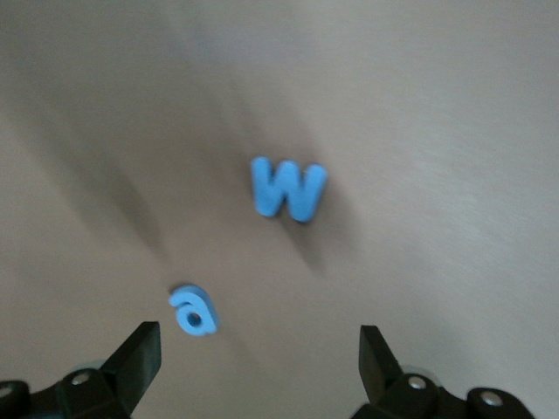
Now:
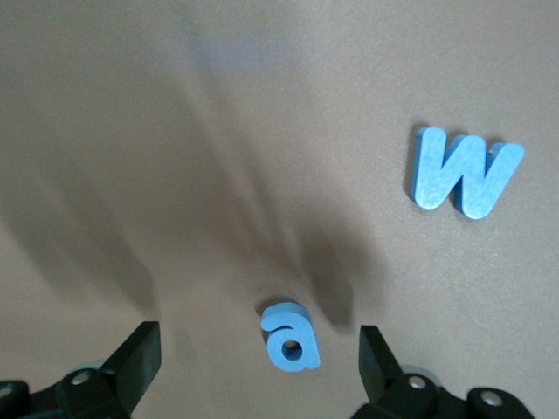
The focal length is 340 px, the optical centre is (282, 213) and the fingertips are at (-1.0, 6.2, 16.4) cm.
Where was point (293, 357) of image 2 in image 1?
[197, 324]
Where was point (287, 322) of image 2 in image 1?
[187, 299]
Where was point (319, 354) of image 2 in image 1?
[214, 322]
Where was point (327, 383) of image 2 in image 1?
[226, 344]
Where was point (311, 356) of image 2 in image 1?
[208, 324]
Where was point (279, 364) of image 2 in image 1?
[187, 329]
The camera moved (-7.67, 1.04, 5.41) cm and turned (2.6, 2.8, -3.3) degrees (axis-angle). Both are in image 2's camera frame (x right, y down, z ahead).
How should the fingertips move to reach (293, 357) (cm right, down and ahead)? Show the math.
Same point in image 1: (197, 324)
Lens distortion: small
Corrected for the turn = (197, 324) rotated by (-2.6, -2.8, 3.3) degrees = (171, 337)
Parallax in x = 171 - 293 = -122 px
Pixels from centre = 171 - 282 = -111 px
Depth = (focal length × move right - pixels from centre × move ahead) / parallax = (340 × (-7.67) - (-111) × 5.41) / (-122) = (-2607.8 - (-600.51)) / (-122) = -2007.29 / (-122) = 16.5 cm
Right of the camera = (x - centre x) × depth / focal length = (293 - 282) × 16.5 / 340 = 0.5 cm
Down from the camera = (y - centre y) × depth / focal length = (357 - 213) × 16.5 / 340 = 7.0 cm
From the fingertips = (right, down, depth) - fingertips = (0.5, 7.0, 16.5) - (-1.0, 6.2, 16.4) = (1.5, 0.8, 0.1) cm
Would the fingertips close on that exact spot? yes
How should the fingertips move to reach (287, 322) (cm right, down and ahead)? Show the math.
Same point in image 1: (187, 299)
Lens distortion: small
Corrected for the turn = (187, 299) rotated by (-2.6, -2.8, 3.3) degrees = (162, 311)
Parallax in x = 162 - 287 = -125 px
Pixels from centre = 162 - 282 = -120 px
Depth = (focal length × move right - pixels from centre × move ahead) / parallax = (340 × (-7.67) - (-120) × 5.41) / (-125) = (-2607.8 - (-649.2)) / (-125) = -1958.6 / (-125) = 15.7 cm
Right of the camera = (x - centre x) × depth / focal length = (287 - 282) × 15.7 / 340 = 0.2 cm
Down from the camera = (y - centre y) × depth / focal length = (322 - 213) × 15.7 / 340 = 5.0 cm
From the fingertips = (right, down, depth) - fingertips = (0.2, 5.0, 15.7) - (-1.0, 6.2, 16.4) = (1.2, -1.2, -0.7) cm
Would the fingertips close on that exact spot? maybe
